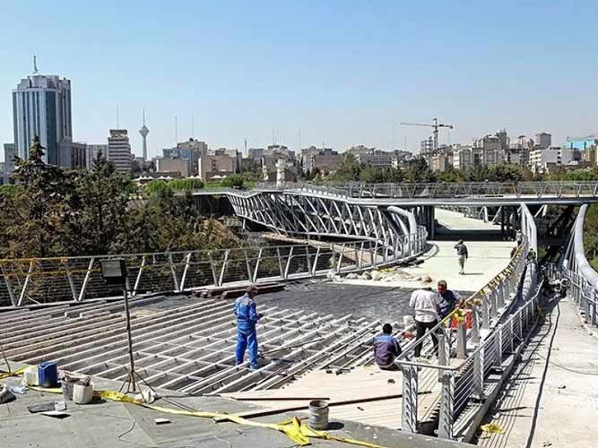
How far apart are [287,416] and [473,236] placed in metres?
36.7

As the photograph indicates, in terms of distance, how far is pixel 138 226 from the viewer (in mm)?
48476

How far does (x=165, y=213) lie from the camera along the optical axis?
243 feet

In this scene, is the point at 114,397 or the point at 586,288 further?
the point at 586,288

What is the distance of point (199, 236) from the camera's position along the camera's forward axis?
196ft

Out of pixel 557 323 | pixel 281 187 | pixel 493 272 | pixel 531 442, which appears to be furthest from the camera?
pixel 281 187

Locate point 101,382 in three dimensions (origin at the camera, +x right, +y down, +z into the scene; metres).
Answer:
(-2.60, 2.09, 9.29)

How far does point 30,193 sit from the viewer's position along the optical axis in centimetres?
4276

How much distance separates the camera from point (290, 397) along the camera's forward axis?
8719mm

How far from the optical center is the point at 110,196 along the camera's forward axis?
162ft

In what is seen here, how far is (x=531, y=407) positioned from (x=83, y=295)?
1140 cm

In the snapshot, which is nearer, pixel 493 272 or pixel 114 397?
pixel 114 397

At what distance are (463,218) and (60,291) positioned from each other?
138 feet

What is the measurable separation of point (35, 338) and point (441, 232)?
35.1 meters

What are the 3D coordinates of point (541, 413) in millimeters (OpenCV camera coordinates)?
(3281, 2570, 9545)

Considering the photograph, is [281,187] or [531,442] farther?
[281,187]

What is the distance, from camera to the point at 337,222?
68123mm

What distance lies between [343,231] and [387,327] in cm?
5404

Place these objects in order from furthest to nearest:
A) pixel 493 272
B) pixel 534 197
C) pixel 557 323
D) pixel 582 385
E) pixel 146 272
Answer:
pixel 534 197 > pixel 493 272 > pixel 146 272 > pixel 557 323 > pixel 582 385

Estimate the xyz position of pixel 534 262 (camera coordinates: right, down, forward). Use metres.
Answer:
(8.36, 1.35, 24.96)

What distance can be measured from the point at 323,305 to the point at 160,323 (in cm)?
467

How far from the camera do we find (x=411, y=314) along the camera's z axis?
16529 millimetres

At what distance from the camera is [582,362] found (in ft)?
42.0
